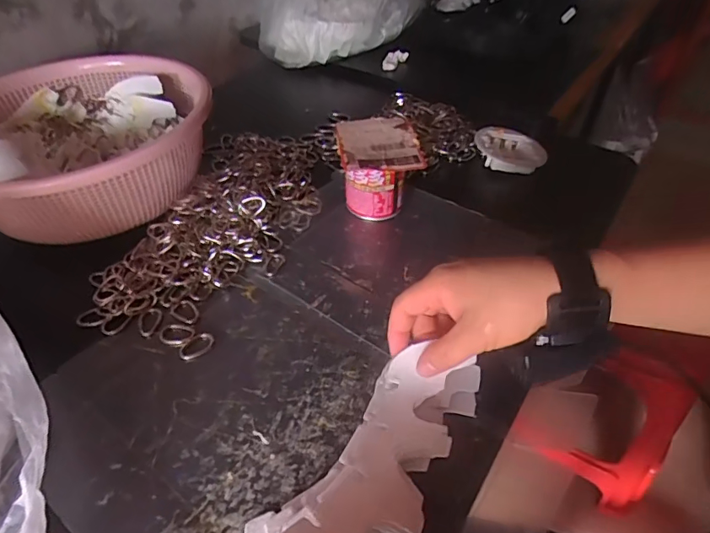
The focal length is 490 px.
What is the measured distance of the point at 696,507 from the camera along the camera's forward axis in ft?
3.350

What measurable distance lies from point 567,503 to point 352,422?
34.08 inches

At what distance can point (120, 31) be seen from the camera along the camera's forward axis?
0.733 metres

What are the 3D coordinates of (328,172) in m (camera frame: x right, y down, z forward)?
(-0.033, -0.115, 0.597)

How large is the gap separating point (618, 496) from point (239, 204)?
970 millimetres

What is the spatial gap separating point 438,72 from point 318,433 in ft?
2.367

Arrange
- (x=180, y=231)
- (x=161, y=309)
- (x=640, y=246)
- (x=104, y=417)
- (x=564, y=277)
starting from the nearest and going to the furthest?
(x=564, y=277) < (x=104, y=417) < (x=161, y=309) < (x=180, y=231) < (x=640, y=246)

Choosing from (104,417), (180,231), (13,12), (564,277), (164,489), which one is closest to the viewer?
(564,277)

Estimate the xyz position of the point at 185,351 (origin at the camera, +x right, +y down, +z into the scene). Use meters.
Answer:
(-0.139, 0.070, 0.399)

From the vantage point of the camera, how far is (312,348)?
40.0 centimetres

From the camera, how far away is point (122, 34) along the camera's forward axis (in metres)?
0.743

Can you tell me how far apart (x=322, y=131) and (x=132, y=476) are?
470 millimetres

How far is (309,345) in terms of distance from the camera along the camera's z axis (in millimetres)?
403

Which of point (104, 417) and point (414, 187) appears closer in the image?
point (104, 417)

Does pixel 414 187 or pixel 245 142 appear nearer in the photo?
pixel 414 187

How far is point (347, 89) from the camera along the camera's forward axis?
2.638 feet

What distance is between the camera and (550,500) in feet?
3.289

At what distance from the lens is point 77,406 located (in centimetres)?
36.6

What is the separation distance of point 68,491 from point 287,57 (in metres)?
0.696

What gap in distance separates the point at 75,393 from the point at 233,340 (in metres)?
0.123

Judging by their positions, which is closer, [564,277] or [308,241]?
[564,277]

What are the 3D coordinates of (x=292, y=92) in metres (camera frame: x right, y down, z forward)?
(-0.105, -0.292, 0.815)

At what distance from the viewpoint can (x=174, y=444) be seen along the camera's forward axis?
1.130 feet
